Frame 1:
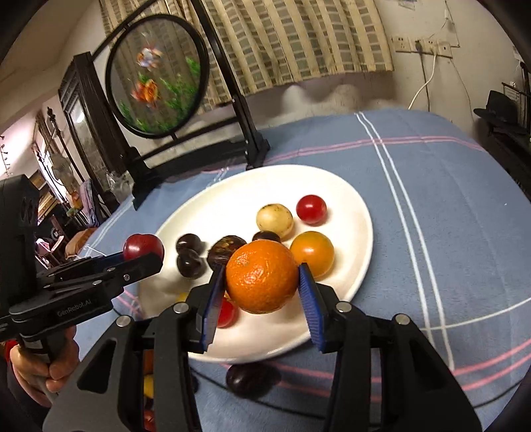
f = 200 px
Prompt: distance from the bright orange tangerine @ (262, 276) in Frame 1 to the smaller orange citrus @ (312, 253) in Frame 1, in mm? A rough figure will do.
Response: 58 millimeters.

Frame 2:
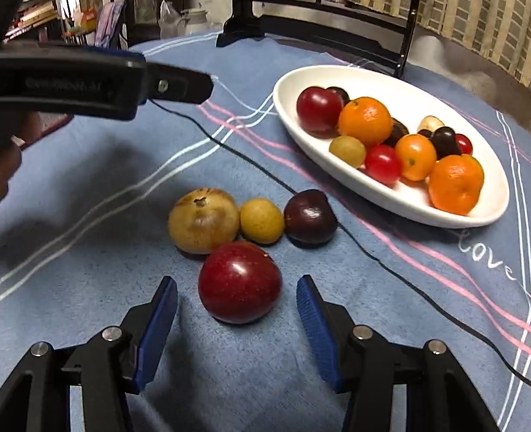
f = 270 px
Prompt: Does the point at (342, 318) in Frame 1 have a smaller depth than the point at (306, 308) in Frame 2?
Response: Yes.

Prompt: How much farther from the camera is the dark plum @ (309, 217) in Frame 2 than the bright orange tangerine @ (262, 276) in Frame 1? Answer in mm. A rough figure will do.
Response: 44 millimeters.

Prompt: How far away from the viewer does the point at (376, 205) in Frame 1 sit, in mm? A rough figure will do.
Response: 197 millimeters.

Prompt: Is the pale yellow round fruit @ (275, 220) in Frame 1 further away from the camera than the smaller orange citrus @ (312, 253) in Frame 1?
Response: Yes.

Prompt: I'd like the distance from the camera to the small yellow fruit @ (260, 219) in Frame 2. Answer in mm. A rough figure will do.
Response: 148 millimeters.

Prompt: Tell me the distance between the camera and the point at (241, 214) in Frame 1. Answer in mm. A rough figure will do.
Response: 268 millimeters.

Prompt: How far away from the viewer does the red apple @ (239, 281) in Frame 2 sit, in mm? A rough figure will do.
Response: 108 millimeters.

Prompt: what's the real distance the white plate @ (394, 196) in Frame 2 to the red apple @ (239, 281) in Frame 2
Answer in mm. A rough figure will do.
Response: 101 millimeters.

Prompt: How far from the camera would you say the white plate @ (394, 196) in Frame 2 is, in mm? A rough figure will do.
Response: 142 millimeters.

